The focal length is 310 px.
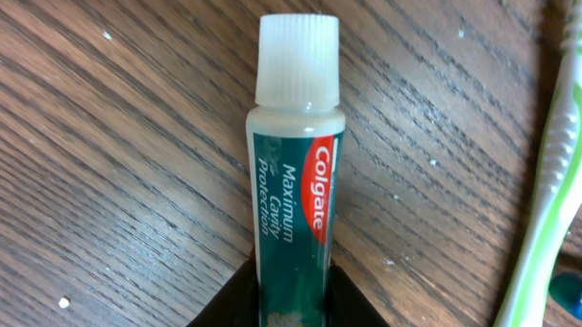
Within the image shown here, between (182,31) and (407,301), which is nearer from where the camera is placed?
(182,31)

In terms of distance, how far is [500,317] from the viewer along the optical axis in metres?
0.095

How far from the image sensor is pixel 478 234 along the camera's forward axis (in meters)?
0.093

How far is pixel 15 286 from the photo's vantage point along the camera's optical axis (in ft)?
0.322

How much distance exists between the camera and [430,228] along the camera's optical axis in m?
0.092

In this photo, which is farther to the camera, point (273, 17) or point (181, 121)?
point (181, 121)

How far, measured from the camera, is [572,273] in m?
0.086

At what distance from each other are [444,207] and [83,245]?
0.358 feet

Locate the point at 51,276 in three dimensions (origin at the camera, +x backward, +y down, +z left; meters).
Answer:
(-0.097, 0.036, 0.076)

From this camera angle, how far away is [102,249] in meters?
0.095

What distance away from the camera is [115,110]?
3.28 inches

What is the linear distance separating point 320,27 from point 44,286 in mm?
113

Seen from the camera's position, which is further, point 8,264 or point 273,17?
point 8,264

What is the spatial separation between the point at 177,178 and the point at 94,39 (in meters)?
0.041

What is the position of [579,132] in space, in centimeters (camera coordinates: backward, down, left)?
(-7.5, -0.7, -7.0)

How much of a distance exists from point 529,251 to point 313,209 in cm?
6.5

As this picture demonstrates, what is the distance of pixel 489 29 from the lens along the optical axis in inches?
3.06

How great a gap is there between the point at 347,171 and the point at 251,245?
0.036 metres

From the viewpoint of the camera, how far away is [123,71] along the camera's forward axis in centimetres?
8.1

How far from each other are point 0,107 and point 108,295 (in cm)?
6.3

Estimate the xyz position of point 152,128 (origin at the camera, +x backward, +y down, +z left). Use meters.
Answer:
(-0.085, -0.010, 0.038)
